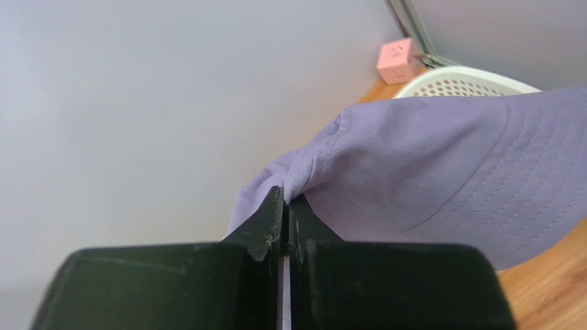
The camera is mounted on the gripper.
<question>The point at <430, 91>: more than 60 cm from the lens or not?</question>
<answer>no</answer>
